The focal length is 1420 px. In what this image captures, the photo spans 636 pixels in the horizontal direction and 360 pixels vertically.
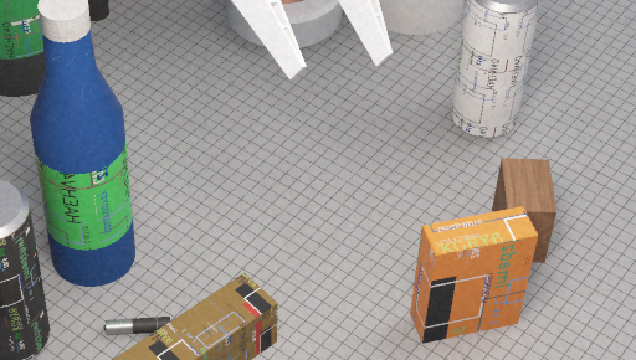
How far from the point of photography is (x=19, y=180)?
106.2 cm

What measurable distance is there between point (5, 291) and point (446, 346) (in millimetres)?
299

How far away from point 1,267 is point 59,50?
0.139 metres

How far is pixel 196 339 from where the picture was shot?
912 mm

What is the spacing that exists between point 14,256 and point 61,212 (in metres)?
0.078

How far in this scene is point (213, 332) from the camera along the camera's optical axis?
91.6 cm

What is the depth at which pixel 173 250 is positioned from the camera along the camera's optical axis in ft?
3.348

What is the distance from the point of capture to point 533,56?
3.866ft

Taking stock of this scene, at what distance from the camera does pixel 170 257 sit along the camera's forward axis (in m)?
1.015

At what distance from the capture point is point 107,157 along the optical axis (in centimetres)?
91.1

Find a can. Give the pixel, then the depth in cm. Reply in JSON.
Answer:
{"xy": [495, 50], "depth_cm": 104.0}

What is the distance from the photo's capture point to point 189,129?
3.626 feet

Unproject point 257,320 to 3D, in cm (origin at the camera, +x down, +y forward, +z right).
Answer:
(9.2, 93.0, -4.0)

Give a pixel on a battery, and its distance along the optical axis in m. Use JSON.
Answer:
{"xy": [134, 325], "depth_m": 0.960}

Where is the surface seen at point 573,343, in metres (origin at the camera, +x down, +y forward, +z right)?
(0.112, 0.976, 0.175)
